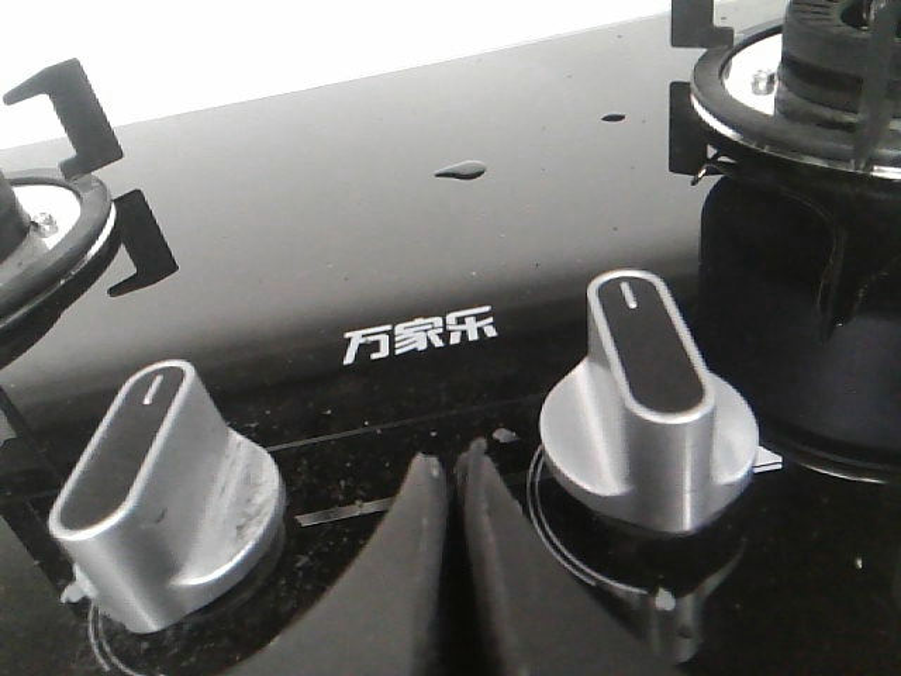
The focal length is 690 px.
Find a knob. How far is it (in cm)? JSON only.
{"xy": [649, 440], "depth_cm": 10.9}
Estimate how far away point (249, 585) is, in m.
0.14
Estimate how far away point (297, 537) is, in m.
0.15
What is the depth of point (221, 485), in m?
0.14
